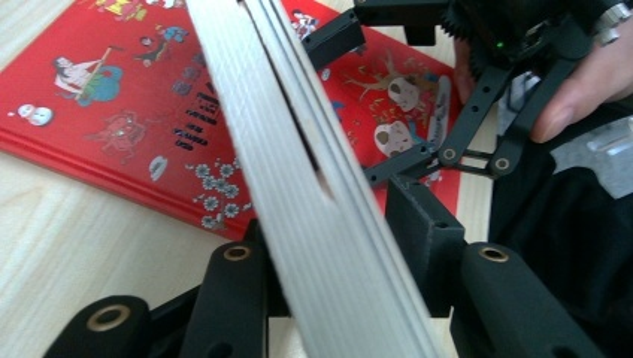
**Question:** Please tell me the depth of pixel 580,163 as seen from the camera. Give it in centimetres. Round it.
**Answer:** 122

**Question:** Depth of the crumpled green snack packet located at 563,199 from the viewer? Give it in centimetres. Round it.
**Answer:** not in the image

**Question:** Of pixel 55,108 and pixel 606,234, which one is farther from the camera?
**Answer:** pixel 606,234

